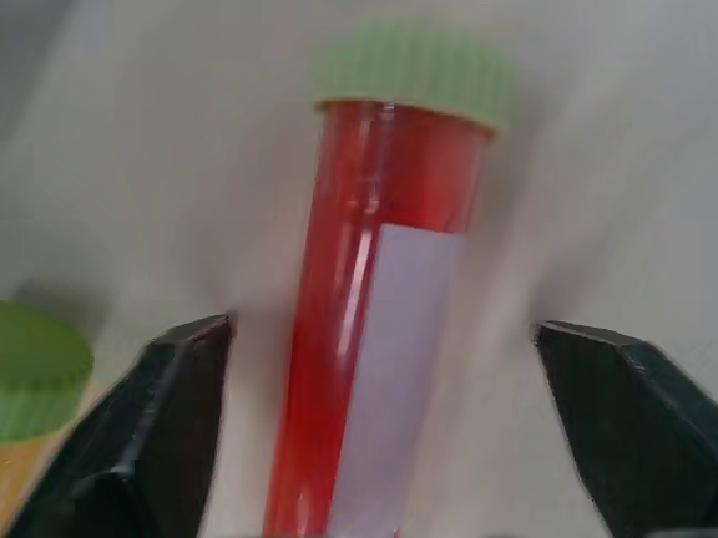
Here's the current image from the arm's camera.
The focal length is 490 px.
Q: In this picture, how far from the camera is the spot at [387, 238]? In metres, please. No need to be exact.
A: Approx. 0.09 m
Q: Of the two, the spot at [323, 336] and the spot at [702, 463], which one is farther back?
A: The spot at [323, 336]
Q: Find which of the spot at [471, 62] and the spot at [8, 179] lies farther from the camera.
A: The spot at [8, 179]
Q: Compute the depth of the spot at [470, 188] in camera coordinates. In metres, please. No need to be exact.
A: Approx. 0.09 m
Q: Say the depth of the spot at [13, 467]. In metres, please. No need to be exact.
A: Approx. 0.10 m
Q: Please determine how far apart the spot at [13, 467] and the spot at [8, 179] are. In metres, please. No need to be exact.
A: Approx. 0.06 m
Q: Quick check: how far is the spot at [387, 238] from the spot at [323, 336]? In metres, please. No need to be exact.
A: Approx. 0.02 m
